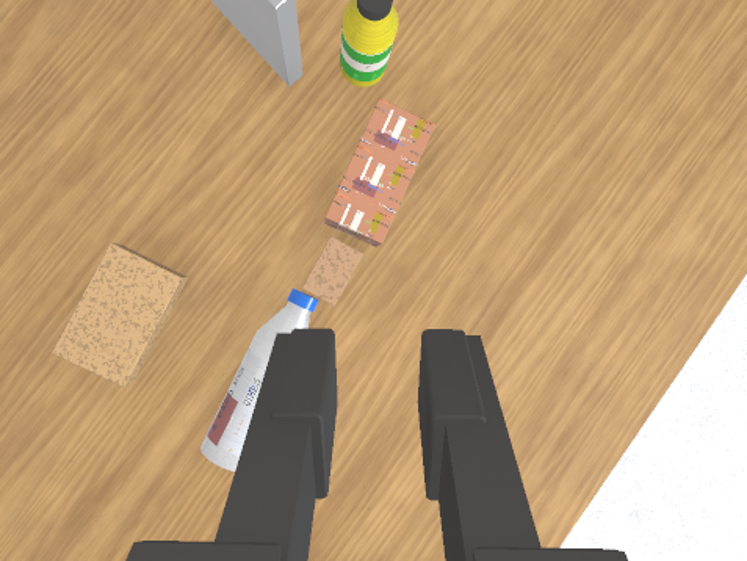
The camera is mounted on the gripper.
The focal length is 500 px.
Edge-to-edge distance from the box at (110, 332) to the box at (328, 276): 124mm
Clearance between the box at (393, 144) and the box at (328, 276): 18mm
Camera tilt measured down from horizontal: 84 degrees
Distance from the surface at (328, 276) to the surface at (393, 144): 156mm
